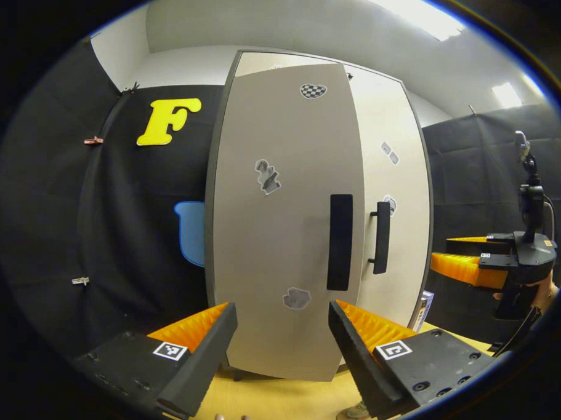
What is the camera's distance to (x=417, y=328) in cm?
49.9

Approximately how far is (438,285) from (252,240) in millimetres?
1343

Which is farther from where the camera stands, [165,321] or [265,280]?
[165,321]

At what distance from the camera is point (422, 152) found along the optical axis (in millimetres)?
429

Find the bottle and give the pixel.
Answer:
[358, 411]

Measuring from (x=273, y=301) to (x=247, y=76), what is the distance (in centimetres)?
54.3

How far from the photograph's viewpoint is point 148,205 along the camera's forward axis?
0.709m

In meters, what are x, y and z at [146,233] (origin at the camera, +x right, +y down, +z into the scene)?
(-0.574, 0.111, 0.698)

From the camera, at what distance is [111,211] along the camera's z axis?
0.641 meters

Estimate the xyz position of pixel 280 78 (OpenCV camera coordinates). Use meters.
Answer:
(-0.001, -0.315, 0.329)

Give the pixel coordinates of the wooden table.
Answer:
(284, 395)

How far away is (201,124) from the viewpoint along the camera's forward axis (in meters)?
0.804

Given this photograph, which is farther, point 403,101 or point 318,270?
point 403,101

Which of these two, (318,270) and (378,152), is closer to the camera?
(318,270)

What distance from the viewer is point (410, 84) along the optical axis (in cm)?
149.7

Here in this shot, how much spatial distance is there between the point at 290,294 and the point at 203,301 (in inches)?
25.73

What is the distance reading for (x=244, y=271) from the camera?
12.91 inches

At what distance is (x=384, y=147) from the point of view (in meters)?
0.421

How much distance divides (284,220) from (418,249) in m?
0.377
